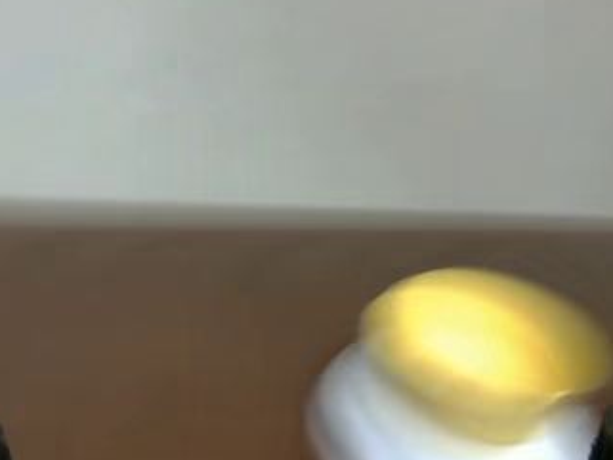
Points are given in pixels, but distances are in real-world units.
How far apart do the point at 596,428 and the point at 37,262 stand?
0.439m

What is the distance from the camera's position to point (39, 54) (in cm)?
53.3

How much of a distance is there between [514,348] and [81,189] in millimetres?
416

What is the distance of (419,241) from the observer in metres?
0.666

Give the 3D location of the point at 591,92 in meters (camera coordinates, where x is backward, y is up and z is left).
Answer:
(-0.741, 0.165, -0.341)

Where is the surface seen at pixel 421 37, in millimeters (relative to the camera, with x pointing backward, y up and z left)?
(-640, 199, -118)

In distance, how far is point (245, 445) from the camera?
1.178 feet

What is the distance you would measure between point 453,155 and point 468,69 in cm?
9.7

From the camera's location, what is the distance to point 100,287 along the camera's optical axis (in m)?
0.484

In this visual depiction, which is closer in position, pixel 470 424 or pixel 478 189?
pixel 470 424

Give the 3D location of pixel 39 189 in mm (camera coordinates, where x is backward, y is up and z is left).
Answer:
(-580, 38, 251)

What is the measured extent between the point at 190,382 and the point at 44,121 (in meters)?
0.298

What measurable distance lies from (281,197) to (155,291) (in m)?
0.210

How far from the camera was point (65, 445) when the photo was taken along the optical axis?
336 millimetres

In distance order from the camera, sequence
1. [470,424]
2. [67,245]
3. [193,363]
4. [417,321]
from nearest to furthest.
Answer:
1. [470,424]
2. [417,321]
3. [193,363]
4. [67,245]

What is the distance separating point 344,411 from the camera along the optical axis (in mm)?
351

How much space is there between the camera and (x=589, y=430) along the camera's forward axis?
0.420 metres

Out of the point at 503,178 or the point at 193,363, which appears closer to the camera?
the point at 193,363

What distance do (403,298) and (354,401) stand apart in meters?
0.070

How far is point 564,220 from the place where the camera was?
2.637ft

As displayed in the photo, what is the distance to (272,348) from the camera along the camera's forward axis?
44.9cm

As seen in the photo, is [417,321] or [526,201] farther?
[526,201]

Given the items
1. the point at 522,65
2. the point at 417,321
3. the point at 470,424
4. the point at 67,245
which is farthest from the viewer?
the point at 522,65
